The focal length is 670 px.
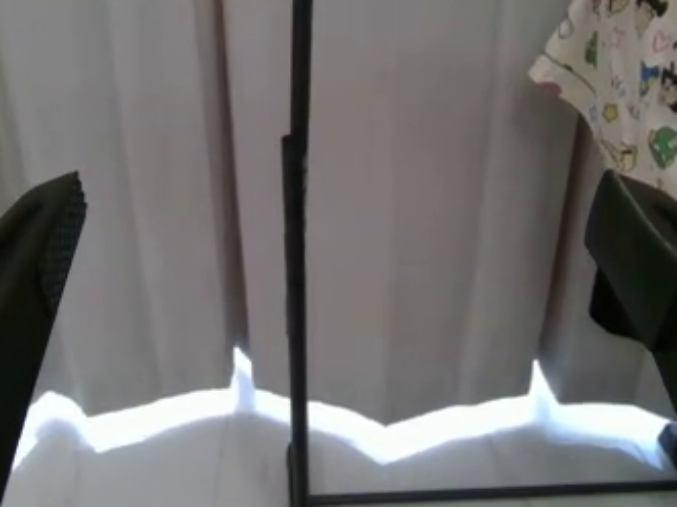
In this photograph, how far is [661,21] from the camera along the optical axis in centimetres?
74.6

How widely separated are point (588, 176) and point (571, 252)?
5.98 inches

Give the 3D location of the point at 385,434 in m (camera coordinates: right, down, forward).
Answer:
(0.091, 0.363, 1.369)

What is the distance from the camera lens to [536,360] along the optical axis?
1.431 meters

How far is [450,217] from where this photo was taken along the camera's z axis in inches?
46.99

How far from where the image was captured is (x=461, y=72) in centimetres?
104.9

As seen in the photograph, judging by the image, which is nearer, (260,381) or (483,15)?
(483,15)

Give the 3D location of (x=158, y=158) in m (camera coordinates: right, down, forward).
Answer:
(-0.304, -0.159, 1.099)

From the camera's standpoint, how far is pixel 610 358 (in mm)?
1355

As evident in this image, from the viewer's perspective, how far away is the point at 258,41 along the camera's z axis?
100.8 cm

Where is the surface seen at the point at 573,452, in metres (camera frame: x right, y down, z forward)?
(0.456, 0.389, 1.362)

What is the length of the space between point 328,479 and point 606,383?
1.928 ft

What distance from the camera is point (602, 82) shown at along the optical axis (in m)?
0.826

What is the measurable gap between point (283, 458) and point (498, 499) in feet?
1.335

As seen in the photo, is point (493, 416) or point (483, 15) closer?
point (483, 15)

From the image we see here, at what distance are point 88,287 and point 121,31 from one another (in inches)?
18.79

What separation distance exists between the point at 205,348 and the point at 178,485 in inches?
10.31

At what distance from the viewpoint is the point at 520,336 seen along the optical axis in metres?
1.359

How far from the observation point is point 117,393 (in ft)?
4.447

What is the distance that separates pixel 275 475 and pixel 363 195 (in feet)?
1.860
